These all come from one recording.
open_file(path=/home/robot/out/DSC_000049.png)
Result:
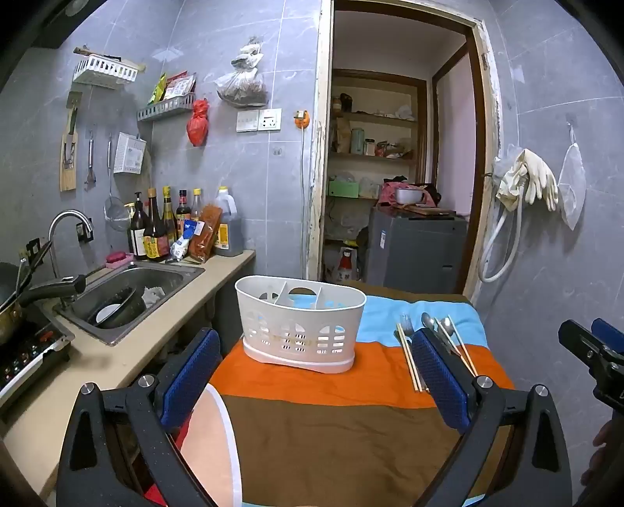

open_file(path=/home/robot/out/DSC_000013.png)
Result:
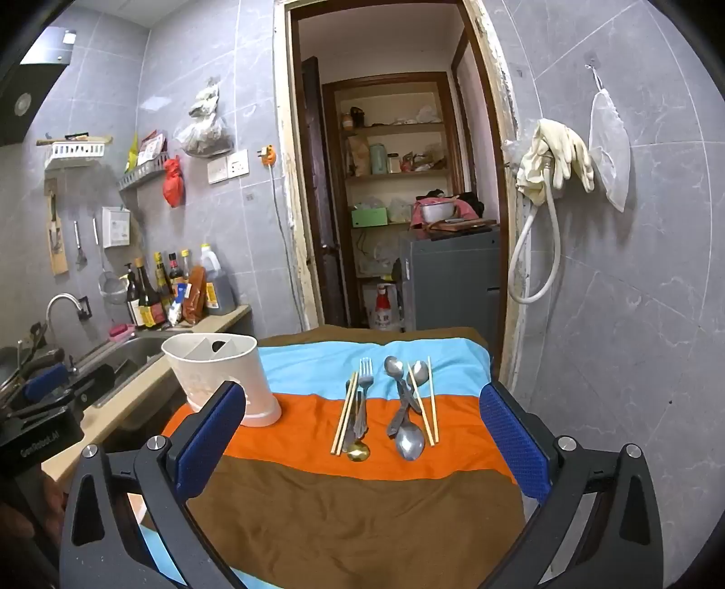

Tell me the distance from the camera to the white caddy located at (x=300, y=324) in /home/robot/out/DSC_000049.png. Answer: 31.2 cm
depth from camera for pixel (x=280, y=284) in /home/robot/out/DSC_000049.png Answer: 37.3 cm
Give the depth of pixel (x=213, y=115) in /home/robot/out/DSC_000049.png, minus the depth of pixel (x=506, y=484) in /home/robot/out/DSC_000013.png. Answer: 52.7 cm
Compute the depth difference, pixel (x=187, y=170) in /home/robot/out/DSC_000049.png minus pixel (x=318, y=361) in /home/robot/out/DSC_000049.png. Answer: 49.5 cm
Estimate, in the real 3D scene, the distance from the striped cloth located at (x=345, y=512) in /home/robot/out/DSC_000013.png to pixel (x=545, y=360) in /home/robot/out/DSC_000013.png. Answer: 90.4 cm
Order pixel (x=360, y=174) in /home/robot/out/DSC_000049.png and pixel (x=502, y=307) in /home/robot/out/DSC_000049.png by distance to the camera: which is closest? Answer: Pixel (x=502, y=307) in /home/robot/out/DSC_000049.png
